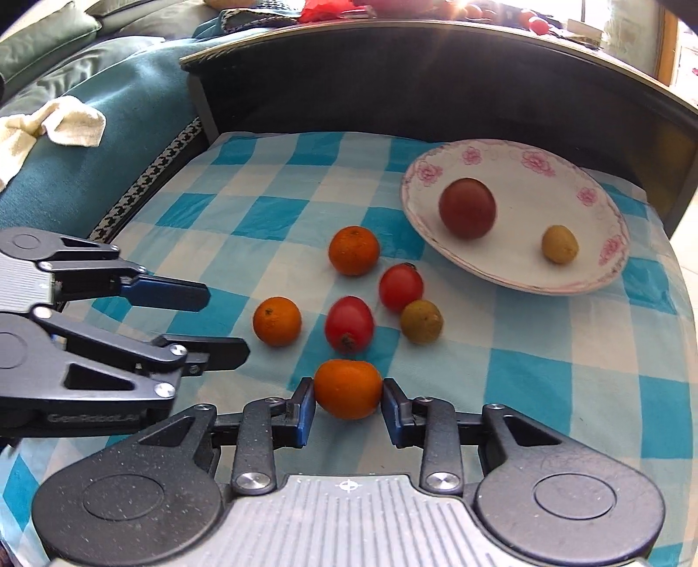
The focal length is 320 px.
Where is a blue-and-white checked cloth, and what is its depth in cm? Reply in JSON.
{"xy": [604, 367], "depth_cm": 15.3}
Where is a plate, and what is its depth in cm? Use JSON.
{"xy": [536, 188], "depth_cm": 23.7}
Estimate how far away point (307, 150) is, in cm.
32.7
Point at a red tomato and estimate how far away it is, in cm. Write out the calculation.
Pixel: (350, 326)
Endpoints: (325, 324), (374, 324)
Apparent span = 374 − 325 = 49 px
Real span ≈ 2.7 cm
Distance from the camera = focal length × real span / apparent span = 320 × 2.7 / 49 = 17.6 cm
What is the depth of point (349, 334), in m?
0.175
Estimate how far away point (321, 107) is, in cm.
31.1
